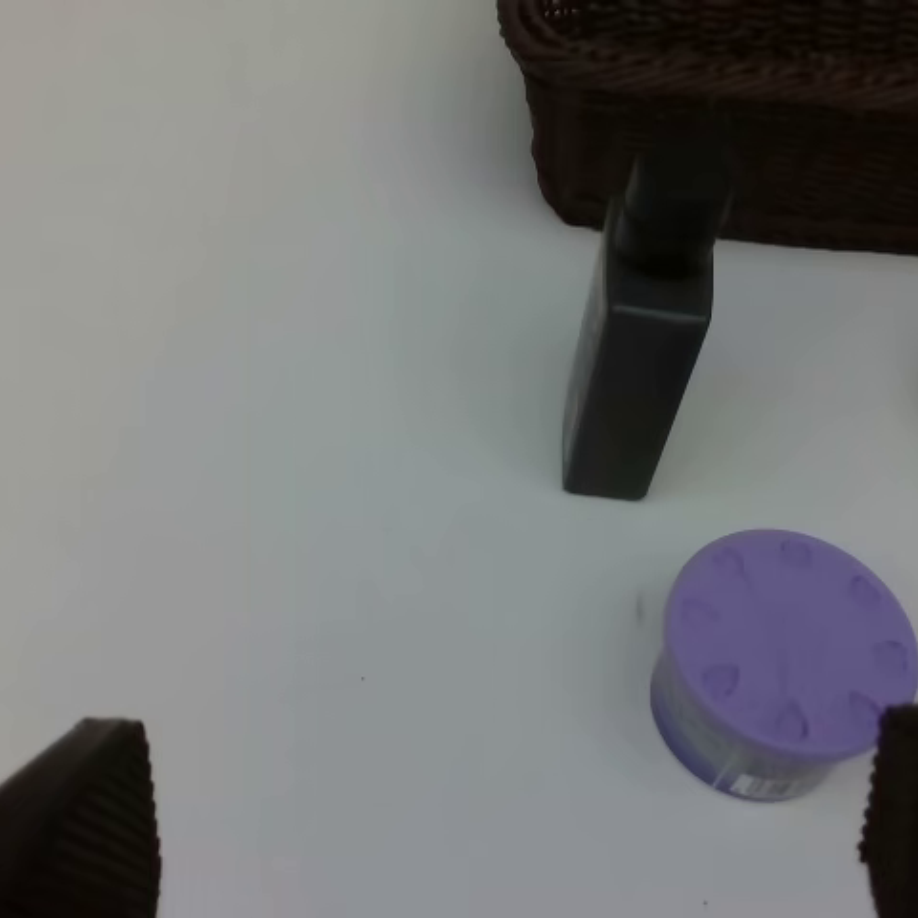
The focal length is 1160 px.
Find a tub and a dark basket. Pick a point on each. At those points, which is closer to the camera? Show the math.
Tub: pixel (790, 658), depth ≈ 34.7 cm
Dark basket: pixel (775, 174), depth ≈ 48.4 cm
Depths: 34.7 < 48.4
Closer to the camera: tub
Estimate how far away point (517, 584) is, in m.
0.417
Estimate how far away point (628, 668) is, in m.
0.401
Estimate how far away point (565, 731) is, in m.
0.385
